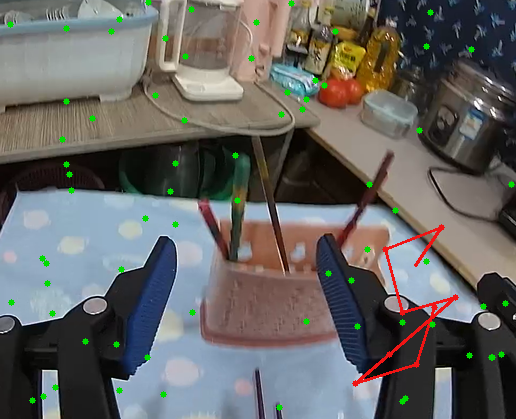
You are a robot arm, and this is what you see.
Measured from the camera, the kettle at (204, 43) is 625mm away.
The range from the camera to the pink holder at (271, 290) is 291mm.
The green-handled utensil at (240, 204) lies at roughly 219mm from the camera.
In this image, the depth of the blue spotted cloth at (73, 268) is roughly 371mm.
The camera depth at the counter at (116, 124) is 530mm.
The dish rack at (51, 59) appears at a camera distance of 436mm.
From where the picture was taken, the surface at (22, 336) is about 66mm away.
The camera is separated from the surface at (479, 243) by 553mm.
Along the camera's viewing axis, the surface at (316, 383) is 340mm out.
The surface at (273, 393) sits 322mm from the camera.
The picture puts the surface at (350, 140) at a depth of 745mm.
